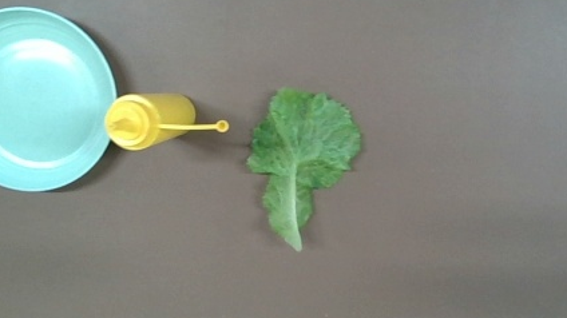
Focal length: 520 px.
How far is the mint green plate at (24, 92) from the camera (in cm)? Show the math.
True size: about 19.7 cm
Edges: (10, 187), (38, 10)
Apparent size = sqrt((38 - 10)^2 + (187 - 10)^2) = 179 px
Depth = focal length * true size / apparent size = 520 * 19.7 / 179 = 57.2 cm
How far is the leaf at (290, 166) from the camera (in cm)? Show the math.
True size: about 13.9 cm
Edges: (266, 207), (331, 99)
Apparent size = sqrt((331 - 266)^2 + (207 - 99)^2) = 126 px
Depth = focal length * true size / apparent size = 520 * 13.9 / 126 = 57.4 cm
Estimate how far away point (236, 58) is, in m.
0.570
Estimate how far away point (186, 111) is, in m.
0.541
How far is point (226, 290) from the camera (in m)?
0.609
